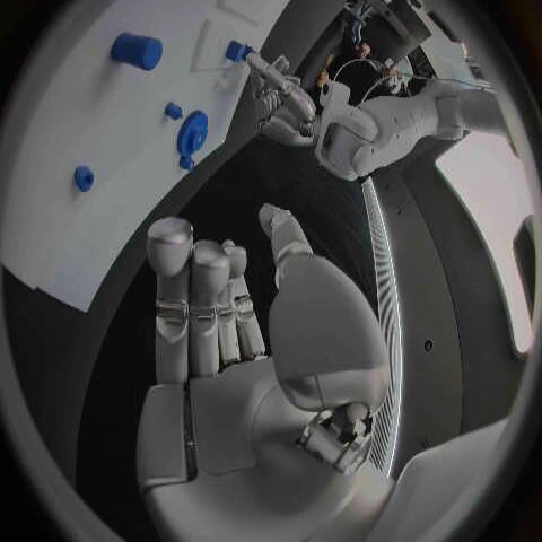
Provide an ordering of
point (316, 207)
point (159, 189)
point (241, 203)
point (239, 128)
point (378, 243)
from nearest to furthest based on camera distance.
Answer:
1. point (159, 189)
2. point (239, 128)
3. point (241, 203)
4. point (316, 207)
5. point (378, 243)

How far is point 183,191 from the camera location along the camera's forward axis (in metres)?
0.286

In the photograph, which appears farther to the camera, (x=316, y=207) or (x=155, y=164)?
(x=316, y=207)

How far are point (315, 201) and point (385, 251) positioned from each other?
1.053 metres

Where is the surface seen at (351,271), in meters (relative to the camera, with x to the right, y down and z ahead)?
(0.748, 0.013, 1.208)

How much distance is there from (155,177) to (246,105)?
284 millimetres

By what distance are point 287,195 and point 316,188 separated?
1.474 ft

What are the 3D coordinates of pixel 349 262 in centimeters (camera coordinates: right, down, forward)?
(73.4, -5.1, 122.5)

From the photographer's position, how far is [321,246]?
1074mm

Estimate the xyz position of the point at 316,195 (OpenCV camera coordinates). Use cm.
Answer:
(45.0, -53.3, 125.6)

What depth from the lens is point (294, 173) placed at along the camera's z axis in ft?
3.905

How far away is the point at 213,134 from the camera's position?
0.239 meters

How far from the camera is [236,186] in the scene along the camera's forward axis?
853 mm

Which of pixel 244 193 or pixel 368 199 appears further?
pixel 368 199

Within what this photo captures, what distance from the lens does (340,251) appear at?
1.197 meters

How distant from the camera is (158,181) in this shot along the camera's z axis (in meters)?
0.166

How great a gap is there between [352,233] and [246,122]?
1432mm

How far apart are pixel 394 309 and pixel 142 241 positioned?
1.780 meters

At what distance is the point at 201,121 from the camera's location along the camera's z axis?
159mm

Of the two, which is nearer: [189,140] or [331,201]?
[189,140]

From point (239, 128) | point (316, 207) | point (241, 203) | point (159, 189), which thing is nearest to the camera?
point (159, 189)

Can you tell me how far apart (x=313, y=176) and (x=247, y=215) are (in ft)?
2.996

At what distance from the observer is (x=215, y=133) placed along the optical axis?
24.0 centimetres
